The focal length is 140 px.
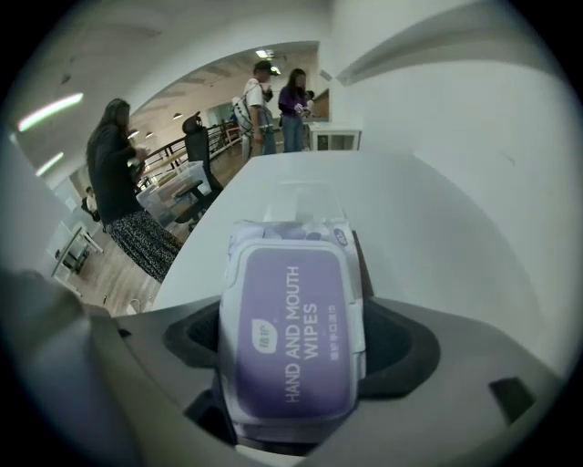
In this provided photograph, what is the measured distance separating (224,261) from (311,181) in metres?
0.367

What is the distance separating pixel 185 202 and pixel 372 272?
1.323m

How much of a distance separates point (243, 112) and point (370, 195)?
1779 millimetres

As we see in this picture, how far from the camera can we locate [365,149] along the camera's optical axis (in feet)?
4.255

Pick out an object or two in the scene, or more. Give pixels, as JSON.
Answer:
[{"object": "dark container wall", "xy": [362, 265]}]

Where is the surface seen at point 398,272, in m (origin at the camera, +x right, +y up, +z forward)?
(0.188, -0.076, 0.203)

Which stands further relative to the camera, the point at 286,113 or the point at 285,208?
the point at 286,113

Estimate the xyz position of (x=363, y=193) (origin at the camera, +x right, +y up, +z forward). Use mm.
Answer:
(214, 108, 377)

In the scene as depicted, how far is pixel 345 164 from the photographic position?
54.4 cm

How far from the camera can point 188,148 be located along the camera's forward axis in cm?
106.5

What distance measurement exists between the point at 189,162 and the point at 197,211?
0.516m

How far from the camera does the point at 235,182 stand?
1.692ft

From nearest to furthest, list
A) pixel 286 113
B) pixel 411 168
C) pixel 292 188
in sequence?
pixel 292 188 < pixel 411 168 < pixel 286 113

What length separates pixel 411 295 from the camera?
0.555 feet

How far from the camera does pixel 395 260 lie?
8.64 inches

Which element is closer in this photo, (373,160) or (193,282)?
(193,282)

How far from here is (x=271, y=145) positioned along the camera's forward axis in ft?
5.418

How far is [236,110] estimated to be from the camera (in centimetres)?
127.3
